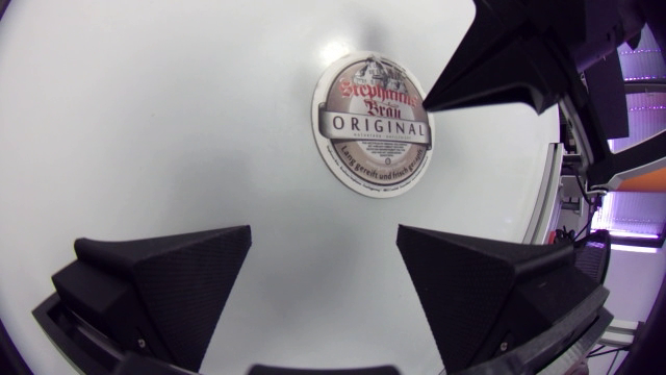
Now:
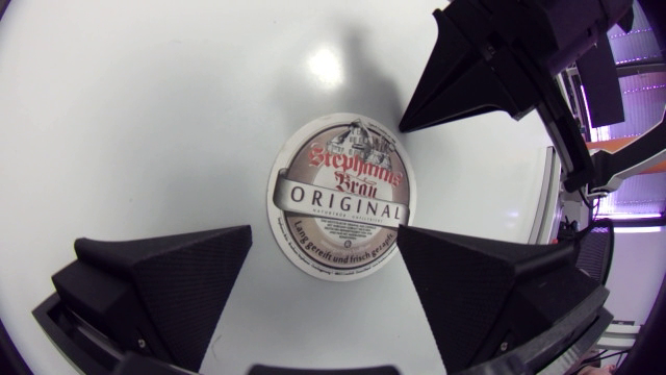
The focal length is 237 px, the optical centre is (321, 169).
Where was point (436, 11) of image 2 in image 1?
out of view
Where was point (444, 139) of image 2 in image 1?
hidden
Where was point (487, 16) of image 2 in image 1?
moved
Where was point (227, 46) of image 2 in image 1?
out of view
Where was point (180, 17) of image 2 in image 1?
out of view
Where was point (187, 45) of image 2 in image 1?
out of view
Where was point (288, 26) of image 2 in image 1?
out of view
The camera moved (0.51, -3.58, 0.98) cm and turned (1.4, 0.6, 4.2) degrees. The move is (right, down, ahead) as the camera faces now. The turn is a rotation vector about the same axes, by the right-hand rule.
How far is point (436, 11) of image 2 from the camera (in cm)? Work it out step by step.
In image 1: out of view, so can't triangulate
Estimated depth ≈ 9.4 cm
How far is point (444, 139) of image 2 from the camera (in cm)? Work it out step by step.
In image 1: hidden, so can't triangulate
Estimated depth ≈ 17.5 cm
